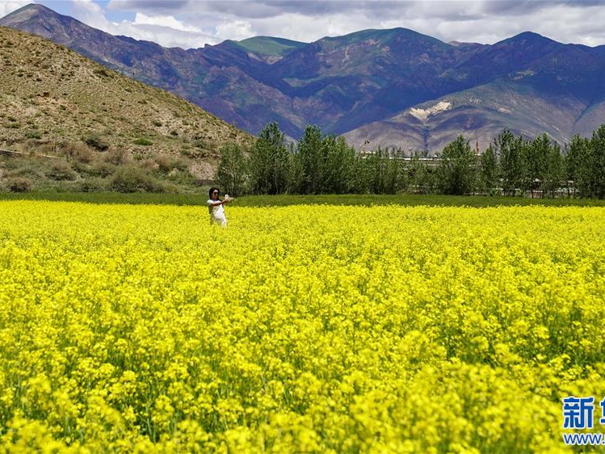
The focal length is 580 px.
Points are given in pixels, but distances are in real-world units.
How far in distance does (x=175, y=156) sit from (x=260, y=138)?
2355 cm

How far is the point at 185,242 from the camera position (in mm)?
18307

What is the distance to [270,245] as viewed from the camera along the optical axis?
18137 mm

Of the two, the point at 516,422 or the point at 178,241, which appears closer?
the point at 516,422

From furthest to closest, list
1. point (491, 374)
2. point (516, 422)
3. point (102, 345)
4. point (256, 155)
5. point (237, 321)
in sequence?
point (256, 155), point (237, 321), point (102, 345), point (491, 374), point (516, 422)

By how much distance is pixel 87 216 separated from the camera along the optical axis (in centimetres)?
2747

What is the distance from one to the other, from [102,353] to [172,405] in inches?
64.5

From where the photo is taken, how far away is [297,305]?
10.2m

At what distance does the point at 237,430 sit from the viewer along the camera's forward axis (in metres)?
5.35

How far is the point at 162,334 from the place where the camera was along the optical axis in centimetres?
820

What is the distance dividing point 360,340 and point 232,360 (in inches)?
78.1

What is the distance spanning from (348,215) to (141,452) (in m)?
23.3

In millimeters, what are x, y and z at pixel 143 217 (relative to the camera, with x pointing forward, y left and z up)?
(27458, 7531, 440)

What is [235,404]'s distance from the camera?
5.85 metres

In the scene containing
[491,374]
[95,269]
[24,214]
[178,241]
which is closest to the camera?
[491,374]

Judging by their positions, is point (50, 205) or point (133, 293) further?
point (50, 205)

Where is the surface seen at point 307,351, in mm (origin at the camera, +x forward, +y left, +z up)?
(7489, -64, -1622)

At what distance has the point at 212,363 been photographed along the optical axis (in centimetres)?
773

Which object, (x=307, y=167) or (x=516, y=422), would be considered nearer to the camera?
(x=516, y=422)

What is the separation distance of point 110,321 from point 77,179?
54.1m

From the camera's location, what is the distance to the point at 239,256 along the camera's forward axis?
15511 millimetres

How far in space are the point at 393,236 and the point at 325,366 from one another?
494 inches

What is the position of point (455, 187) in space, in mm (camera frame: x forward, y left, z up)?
(64007, -17063, 4468)
